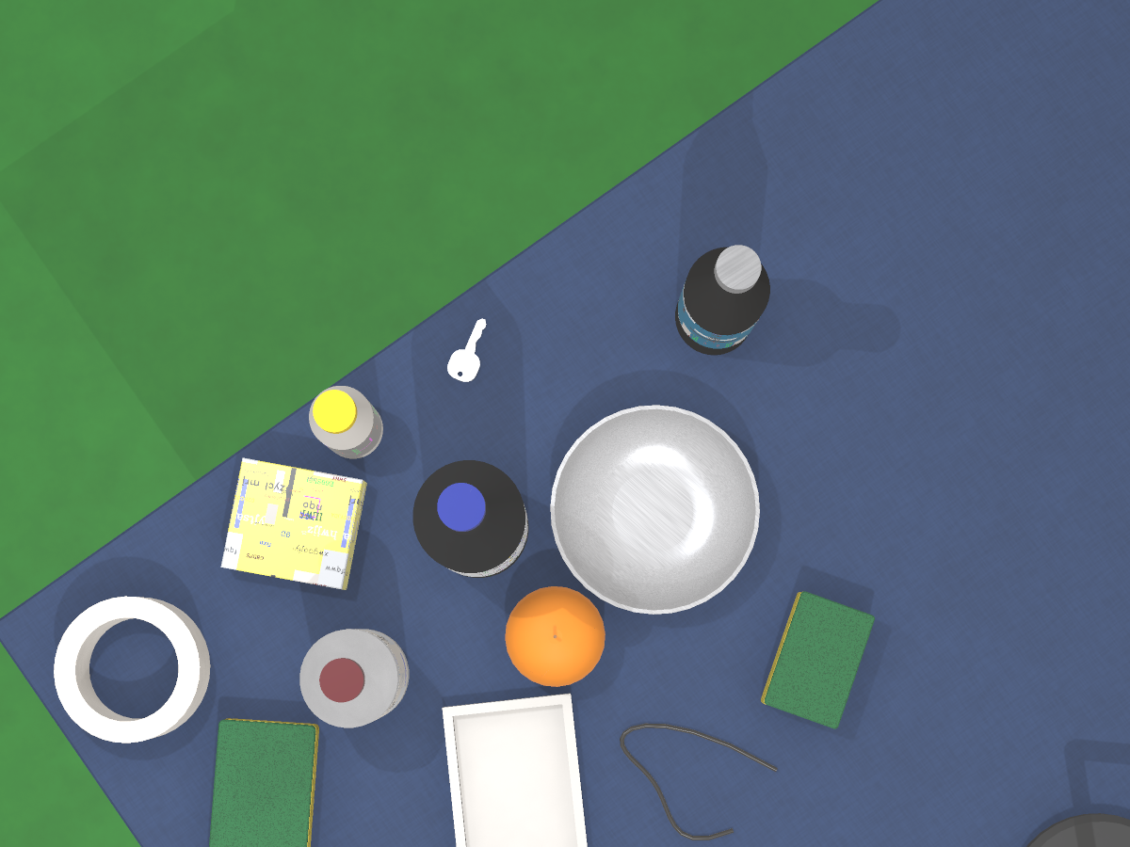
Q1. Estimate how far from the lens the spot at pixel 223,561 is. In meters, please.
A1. 1.61

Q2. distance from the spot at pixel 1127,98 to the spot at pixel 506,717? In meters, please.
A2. 0.68

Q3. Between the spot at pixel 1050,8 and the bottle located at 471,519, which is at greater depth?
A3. spot at pixel 1050,8

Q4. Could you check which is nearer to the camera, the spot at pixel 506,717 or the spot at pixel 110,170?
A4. spot at pixel 506,717

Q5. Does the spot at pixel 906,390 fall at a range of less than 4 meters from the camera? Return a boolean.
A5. True

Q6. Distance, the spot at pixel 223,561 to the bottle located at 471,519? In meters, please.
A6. 0.33

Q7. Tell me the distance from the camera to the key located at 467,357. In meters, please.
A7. 1.66

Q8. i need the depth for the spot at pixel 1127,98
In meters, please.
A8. 1.69

